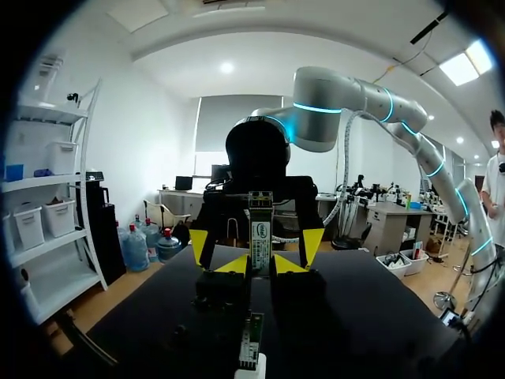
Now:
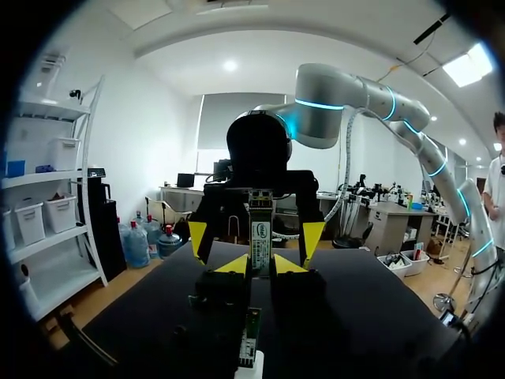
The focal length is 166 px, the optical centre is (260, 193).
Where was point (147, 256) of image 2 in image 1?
[146, 259]
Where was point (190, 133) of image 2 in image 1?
[188, 136]
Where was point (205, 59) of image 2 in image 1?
[202, 61]
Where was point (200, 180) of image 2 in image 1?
[198, 183]
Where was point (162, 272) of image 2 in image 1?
[163, 276]
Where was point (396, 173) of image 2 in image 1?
[394, 173]
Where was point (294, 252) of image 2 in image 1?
[294, 254]
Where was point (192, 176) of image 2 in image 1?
[190, 179]
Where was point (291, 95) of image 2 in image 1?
[288, 97]
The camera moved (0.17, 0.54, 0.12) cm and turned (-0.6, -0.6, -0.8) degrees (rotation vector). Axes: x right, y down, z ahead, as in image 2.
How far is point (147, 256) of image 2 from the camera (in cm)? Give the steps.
Same point in image 1: (146, 259)
Lens distortion: too large to triangulate
Depth by eye ~ 135.5 cm
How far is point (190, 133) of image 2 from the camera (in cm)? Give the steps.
Same point in image 1: (188, 136)
Lens distortion: too large to triangulate
Depth by eye ~ 293.3 cm
